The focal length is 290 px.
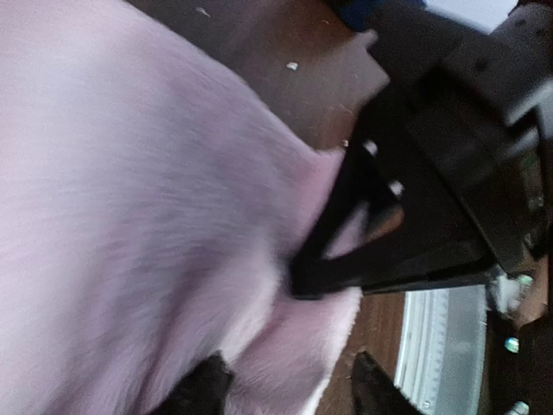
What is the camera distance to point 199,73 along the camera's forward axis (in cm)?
11.7

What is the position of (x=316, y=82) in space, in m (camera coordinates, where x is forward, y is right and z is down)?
(0.187, 0.023, -0.093)

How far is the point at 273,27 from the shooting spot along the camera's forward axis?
16.5 cm

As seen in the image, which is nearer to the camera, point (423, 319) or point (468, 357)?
point (423, 319)

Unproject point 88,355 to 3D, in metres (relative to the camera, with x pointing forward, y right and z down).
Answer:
(0.068, -0.059, 0.042)

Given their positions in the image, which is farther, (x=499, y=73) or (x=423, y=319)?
(x=423, y=319)

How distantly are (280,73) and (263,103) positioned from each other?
0.104ft

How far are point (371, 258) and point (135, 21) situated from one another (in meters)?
0.134

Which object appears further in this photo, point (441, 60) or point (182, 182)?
point (182, 182)

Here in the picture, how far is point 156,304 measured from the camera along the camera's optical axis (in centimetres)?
8.9

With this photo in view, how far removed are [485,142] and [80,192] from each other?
0.106 metres

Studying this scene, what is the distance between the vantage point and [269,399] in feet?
0.331

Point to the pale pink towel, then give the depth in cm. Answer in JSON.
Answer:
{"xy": [130, 216], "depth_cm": 8.8}

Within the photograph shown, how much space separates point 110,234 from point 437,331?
12.72 inches

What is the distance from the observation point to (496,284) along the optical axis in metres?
0.720

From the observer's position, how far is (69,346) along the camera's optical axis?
6.4 centimetres

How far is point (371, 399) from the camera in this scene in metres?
0.078

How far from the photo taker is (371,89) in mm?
259
